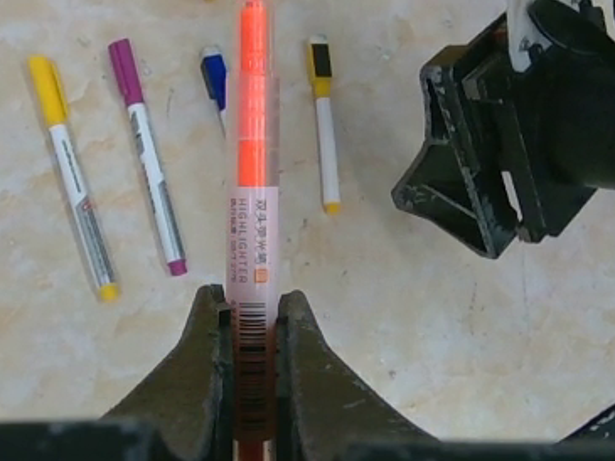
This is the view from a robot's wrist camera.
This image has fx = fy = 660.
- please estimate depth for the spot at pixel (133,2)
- approximately 387 millimeters
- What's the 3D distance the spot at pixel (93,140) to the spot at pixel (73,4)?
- approximately 85 millimeters
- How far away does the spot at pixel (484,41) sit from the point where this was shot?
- approximately 265 millimeters
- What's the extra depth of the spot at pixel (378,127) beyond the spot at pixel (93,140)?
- approximately 59 millimeters
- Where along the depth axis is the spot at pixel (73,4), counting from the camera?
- approximately 375 millimeters
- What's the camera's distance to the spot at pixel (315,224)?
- approximately 394 millimeters
